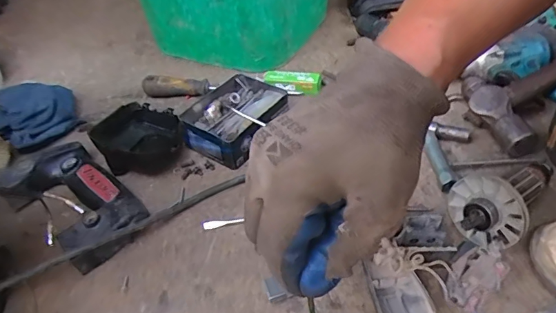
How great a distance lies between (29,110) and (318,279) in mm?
599

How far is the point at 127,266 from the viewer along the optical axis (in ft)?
1.591

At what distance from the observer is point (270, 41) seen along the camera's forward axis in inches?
27.17

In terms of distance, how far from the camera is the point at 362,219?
0.218 metres

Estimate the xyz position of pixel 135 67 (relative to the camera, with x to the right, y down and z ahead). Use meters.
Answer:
(-0.254, -0.158, 0.796)

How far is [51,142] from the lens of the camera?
642mm

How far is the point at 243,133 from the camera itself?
55.8cm

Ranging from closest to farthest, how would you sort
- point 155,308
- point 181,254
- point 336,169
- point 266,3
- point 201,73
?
point 336,169, point 155,308, point 181,254, point 266,3, point 201,73

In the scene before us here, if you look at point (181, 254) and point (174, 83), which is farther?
point (174, 83)

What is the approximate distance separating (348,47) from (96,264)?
52.2 centimetres

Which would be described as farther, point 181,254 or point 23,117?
point 23,117

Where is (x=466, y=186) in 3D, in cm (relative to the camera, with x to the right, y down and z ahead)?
(19.3, 3.1, 45.8)

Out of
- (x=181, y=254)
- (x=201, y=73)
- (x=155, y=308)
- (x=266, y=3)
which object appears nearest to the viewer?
(x=155, y=308)

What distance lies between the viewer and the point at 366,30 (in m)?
0.734

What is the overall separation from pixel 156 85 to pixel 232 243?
0.318 meters

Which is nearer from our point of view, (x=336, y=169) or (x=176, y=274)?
(x=336, y=169)

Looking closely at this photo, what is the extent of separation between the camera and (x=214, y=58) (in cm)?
74.8

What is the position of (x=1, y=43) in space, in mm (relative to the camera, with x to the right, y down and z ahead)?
(-560, -230, 906)

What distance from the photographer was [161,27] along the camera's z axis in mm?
753

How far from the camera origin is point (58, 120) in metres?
0.665

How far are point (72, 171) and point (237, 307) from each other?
0.292m

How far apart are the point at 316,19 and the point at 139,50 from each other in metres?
0.333

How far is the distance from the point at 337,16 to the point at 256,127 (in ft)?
1.281
